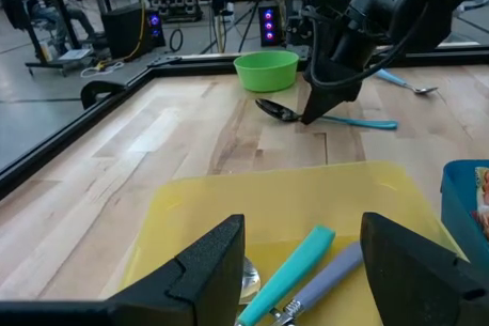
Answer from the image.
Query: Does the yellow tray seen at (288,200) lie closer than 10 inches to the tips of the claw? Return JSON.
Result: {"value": true}
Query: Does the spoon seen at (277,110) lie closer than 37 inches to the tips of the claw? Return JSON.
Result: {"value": true}
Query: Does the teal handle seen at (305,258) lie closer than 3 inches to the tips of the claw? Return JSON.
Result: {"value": false}
